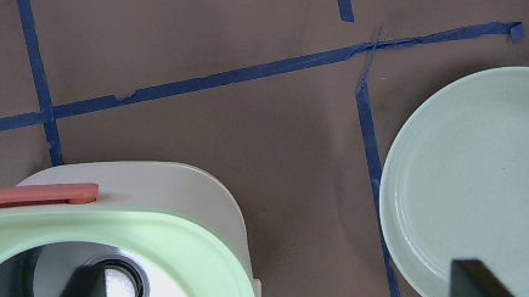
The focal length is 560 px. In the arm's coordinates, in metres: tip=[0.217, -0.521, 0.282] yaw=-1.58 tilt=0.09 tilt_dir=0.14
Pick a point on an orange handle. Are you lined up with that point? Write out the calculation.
Orange handle: pixel (82, 192)
Where the gripper would land: (254, 141)
Error right in the picture ≈ -0.096 m
Error up in the picture ≈ -0.007 m
Picture right, in the arm's axes = (cos(yaw), sin(yaw)) = (cos(-1.58), sin(-1.58)) = (-0.009, -1.000)
Picture up, in the arm's axes = (-sin(yaw), cos(yaw)) = (1.000, -0.009)
Move = error right × picture right + error up × picture up = -0.096 × (-0.009, -1.000) + (-0.007) × (1.000, -0.009) = (-0.006, 0.096) m
New position = tip + move = (0.217, -0.521) + (-0.006, 0.096) = (0.211, -0.425) m
Distance to move = √((-0.006)² + 0.096²) = 0.096 m
Lined up (within 0.02 m)? 0.096 ≥ 0.02, so no
